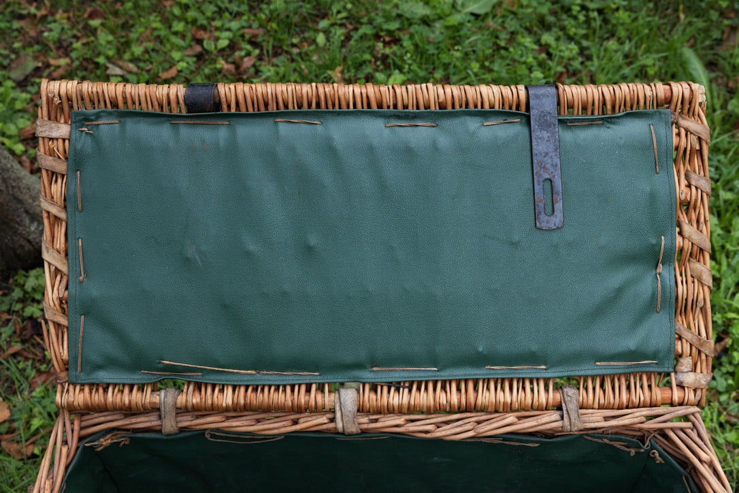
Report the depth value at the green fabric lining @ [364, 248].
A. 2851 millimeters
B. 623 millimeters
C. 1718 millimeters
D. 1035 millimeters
B. 623 millimeters

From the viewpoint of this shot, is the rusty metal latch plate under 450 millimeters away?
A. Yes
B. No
B. No

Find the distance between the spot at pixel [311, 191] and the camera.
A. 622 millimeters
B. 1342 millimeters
A. 622 millimeters

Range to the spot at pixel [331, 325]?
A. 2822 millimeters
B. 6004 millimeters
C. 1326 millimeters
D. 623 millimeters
D. 623 millimeters

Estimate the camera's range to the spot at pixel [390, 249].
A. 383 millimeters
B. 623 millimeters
B. 623 millimeters

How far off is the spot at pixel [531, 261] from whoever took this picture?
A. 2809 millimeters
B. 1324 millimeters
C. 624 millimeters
C. 624 millimeters

